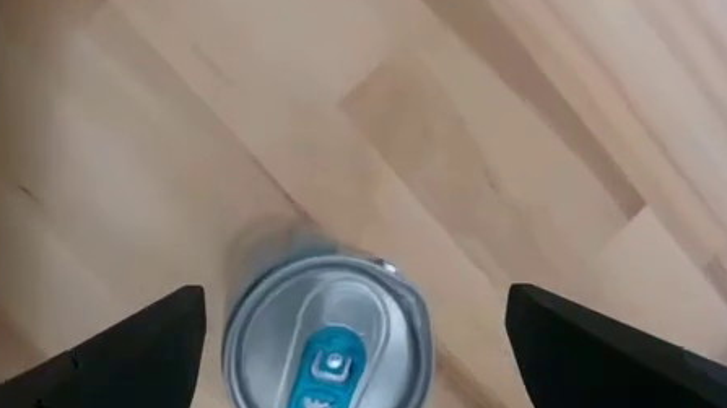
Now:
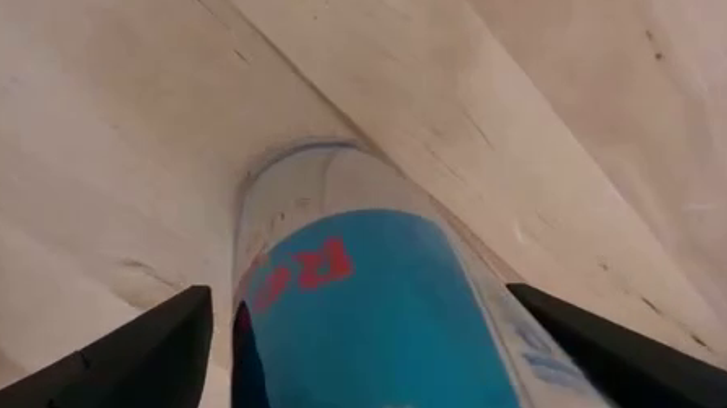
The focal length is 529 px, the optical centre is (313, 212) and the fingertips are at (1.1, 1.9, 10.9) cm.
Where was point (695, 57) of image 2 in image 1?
[514, 190]
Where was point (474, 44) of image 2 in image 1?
[378, 170]
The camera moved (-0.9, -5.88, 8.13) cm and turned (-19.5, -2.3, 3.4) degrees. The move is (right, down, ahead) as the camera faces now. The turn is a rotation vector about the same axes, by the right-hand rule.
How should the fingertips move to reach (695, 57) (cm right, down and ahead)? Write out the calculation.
Match in image 1: (514, 190)
Lens distortion: small
Without the rotation = (514, 190) rotated by (19.5, 2.3, -3.4) degrees = (549, -17)
Parallax in x = 549 - 695 = -146 px
Pixels from centre = 549 - 313 = 236 px
Depth = (focal length · move right - pixels from centre · move ahead) / parallax = (529 · (-0.9) - 236 · 8.13) / (-146) = (-476.1 - 1918.68) / (-146) = -2394.78 / (-146) = 16.4 cm
Right of the camera ≈ 12.0 cm
Down from the camera ≈ -4.9 cm
From the fingertips = (right, down, depth) - fingertips = (12.0, -4.9, 16.4) - (1.1, 1.9, 10.9) = (10.9, -6.8, 5.5) cm
If I closed now, would that point be between the fingertips? no
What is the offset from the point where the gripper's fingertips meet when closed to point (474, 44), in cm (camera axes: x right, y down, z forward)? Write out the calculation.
Match in image 1: (378, 170)
Lens distortion: small
Without the rotation = (378, 170) rotated by (19.5, 2.3, -3.4) degrees = (398, -30)
Parallax in x = 398 - 474 = -76 px
Pixels from centre = 398 - 313 = 85 px
Depth = (focal length · move right - pixels from centre · move ahead) / parallax = (529 · (-0.9) - 85 · 8.13) / (-76) = (-476.1 - 691.05) / (-76) = -1167.15 / (-76) = 15.4 cm
Right of the camera = (x - centre x) · depth / focal length = (474 - 313) · 15.4 / 529 = 4.7 cm
Down from the camera = (y - centre y) · depth / focal length = (44 - 212) · 15.4 / 529 = -4.9 cm
From the fingertips = (right, down, depth) - fingertips = (4.7, -4.9, 15.4) - (1.1, 1.9, 10.9) = (3.6, -6.8, 4.5) cm
If I closed now, would that point be between the fingertips? no
